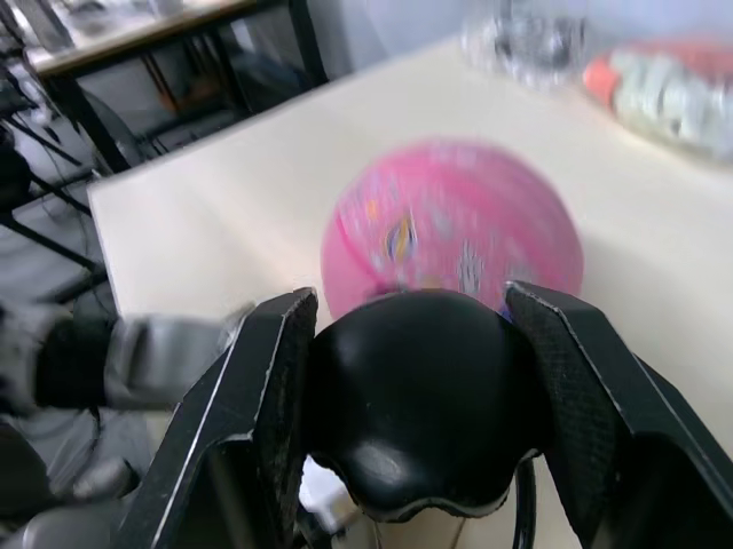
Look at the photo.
Q1. Distance between the point at (x=126, y=358) and the rounded black handle at (x=418, y=395) please
A rough figure will do. Write numbers in words.
A1. Twenty-six centimetres.

Q2. Is the point at (x=554, y=466) nearer the camera than the point at (x=376, y=167), or is it the reverse?
A2. The point at (x=554, y=466).

Q3. nearer the camera? the point at (x=451, y=159) or the rounded black handle at (x=418, y=395)
A3. The rounded black handle at (x=418, y=395).

Q4. Which is the more distant of the point at (x=415, y=416) and the point at (x=57, y=356)?
A4. The point at (x=57, y=356).

Q5. Please compare the point at (x=126, y=358) and the point at (x=347, y=410) and say which is nearer to the camera.
A5. The point at (x=347, y=410).

Q6. Next, the distance between the point at (x=376, y=167) and the point at (x=347, y=410). A rough figure will do. Write numbers in words.
A6. Twenty-four centimetres.

